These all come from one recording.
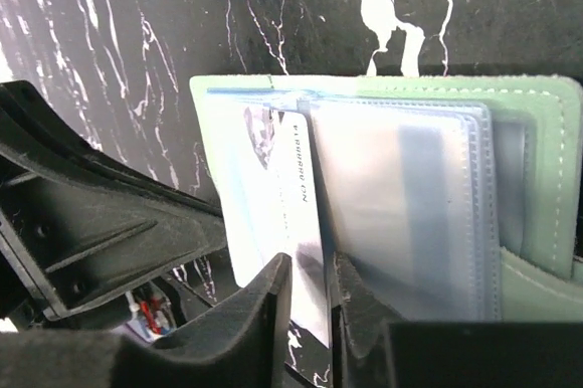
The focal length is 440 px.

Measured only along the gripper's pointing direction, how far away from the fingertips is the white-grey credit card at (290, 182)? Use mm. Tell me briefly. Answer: 22 mm in the pointing direction.
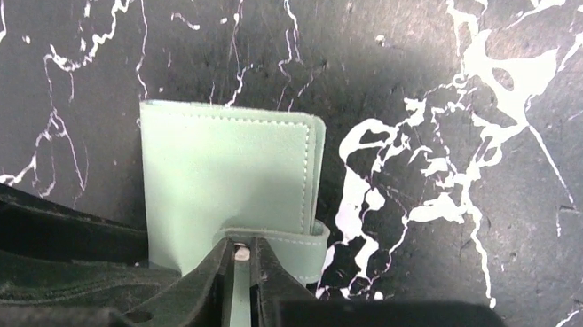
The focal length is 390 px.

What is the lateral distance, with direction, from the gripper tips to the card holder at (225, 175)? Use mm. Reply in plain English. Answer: Roughly 6 mm to the left for the card holder at (225, 175).
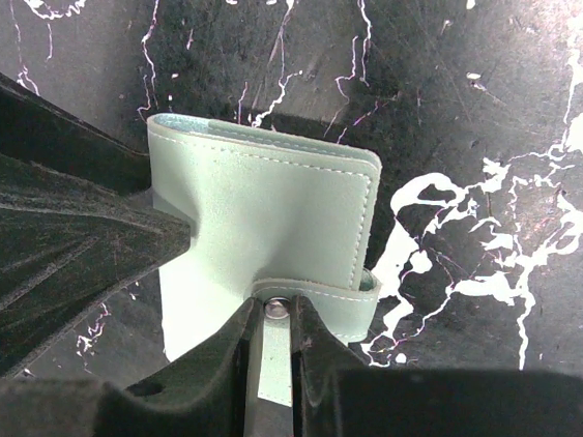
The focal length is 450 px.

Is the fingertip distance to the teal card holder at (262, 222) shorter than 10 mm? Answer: nope
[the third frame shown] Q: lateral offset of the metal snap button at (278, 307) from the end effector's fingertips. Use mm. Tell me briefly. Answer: Something like 1 mm to the right.
